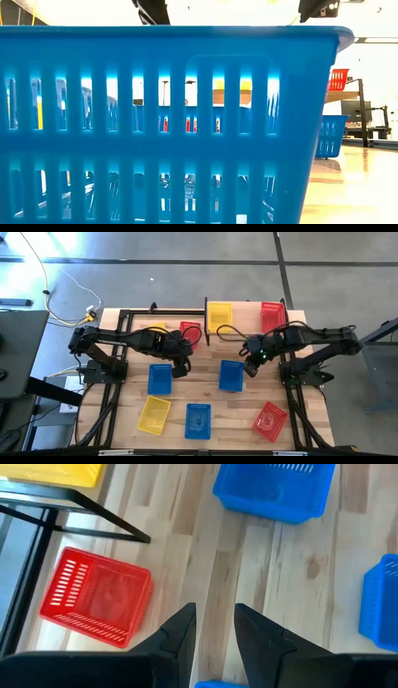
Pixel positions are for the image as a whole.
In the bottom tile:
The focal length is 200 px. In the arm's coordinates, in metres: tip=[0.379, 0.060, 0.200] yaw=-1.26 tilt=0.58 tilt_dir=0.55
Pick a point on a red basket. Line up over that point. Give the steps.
Red basket: pixel (96, 598)
Going straight down, the gripper lands at: (228, 618)
Error right in the picture ~ -0.226 m
Error up in the picture ~ 0.034 m
Picture right, in the arm's axes = (cos(yaw), sin(yaw)) = (cos(-1.26), sin(-1.26)) = (0.306, -0.952)
Picture up, in the arm's axes = (-sin(yaw), cos(yaw)) = (0.952, 0.306)
Move = error right * picture right + error up * picture up = -0.226 * (0.306, -0.952) + 0.034 * (0.952, 0.306) = (-0.037, 0.226) m
New position = tip + move = (0.379, 0.060) + (-0.037, 0.226) = (0.342, 0.286) m
Length of the move = sqrt((-0.037)**2 + 0.226**2) = 0.229 m
Already lined up (within 0.02 m)? 0.229 >= 0.02, so no
